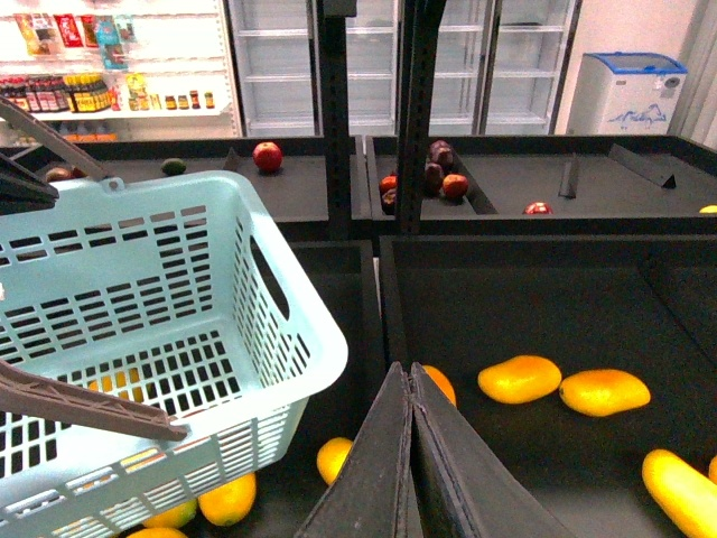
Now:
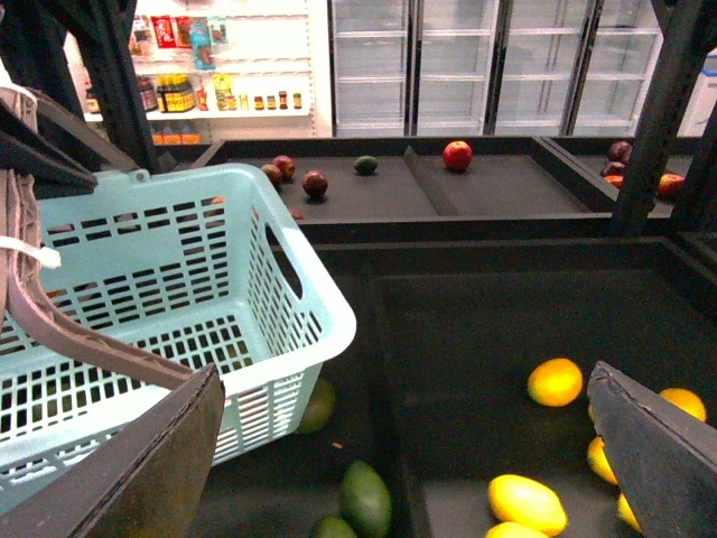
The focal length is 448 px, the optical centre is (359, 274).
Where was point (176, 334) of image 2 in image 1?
[155, 352]
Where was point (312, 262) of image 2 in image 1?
[298, 278]
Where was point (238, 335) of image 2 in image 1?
[221, 353]
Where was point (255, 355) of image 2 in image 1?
[240, 374]
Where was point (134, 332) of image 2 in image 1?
[110, 350]
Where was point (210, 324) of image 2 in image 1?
[192, 340]
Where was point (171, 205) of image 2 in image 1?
[149, 216]
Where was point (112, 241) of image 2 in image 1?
[84, 254]
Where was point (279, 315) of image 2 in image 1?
[265, 334]
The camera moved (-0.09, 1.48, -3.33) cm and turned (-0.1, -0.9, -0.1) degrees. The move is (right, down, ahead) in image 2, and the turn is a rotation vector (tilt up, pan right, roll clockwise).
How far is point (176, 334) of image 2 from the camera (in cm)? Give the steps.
Match in image 1: (155, 352)
Lens distortion: small
Corrected for the turn = (155, 352) rotated by (0.1, 0.9, 0.1) degrees = (163, 350)
Disparity in y = 350 - 334 = 16 px
Pixels from centre = 350 - 274 = 76 px
Depth = (focal length * move down - pixels from centre * move ahead) / disparity = (448 * 1.48 - 76 * (-3.33)) / 16 = (663.04 - (-253.08)) / 16 = 916.12 / 16 = 57.3 cm
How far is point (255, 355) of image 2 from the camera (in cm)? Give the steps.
Match in image 1: (240, 374)
Lens distortion: small
Corrected for the turn = (240, 374) rotated by (0.1, 0.9, 0.1) degrees = (247, 373)
Disparity in y = 373 - 355 = 18 px
Pixels from centre = 373 - 274 = 99 px
Depth = (focal length * move down - pixels from centre * move ahead) / disparity = (448 * 1.48 - 99 * (-3.33)) / 18 = (663.04 - (-329.67)) / 18 = 992.71 / 18 = 55.2 cm
